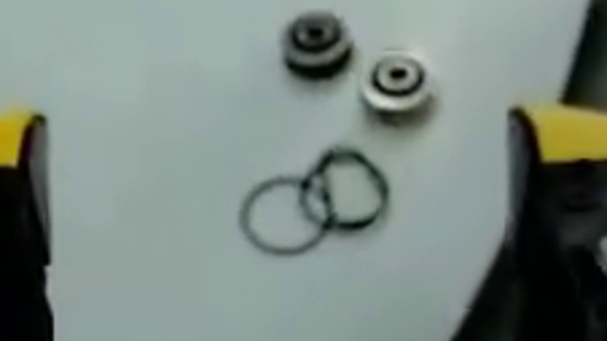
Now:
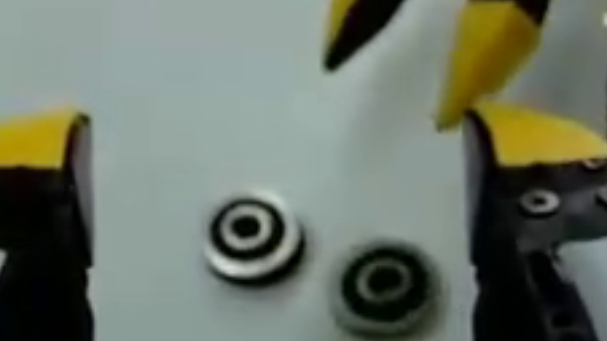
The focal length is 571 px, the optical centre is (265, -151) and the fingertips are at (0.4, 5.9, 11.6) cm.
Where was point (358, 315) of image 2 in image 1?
[377, 94]
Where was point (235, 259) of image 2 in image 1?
[304, 52]
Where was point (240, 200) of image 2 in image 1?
[312, 14]
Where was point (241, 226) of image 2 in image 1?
[311, 32]
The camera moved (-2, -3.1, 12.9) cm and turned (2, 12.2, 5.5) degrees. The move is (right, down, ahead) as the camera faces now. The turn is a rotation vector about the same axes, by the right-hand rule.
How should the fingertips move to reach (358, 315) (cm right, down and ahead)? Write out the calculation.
In image 1: (377, 94)
Lens distortion: too large to triangulate
Depth by eye ≈ 14.9 cm
Right of the camera ≈ 3.3 cm
Down from the camera ≈ 16.4 cm
Offset = (right, down, depth) - fingertips = (3.3, 16.4, 14.9) - (0.4, 5.9, 11.6) = (2.9, 10.5, 3.3) cm
Between the fingers? no
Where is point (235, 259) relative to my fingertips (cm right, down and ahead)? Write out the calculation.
In image 1: (304, 52)
Lens distortion: too large to triangulate
Depth by eye ≈ 17.7 cm
Right of the camera ≈ -1.2 cm
Down from the camera ≈ 15.6 cm
Offset = (right, down, depth) - fingertips = (-1.2, 15.6, 17.7) - (0.4, 5.9, 11.6) = (-1.6, 9.7, 6.1) cm
Between the fingers? no
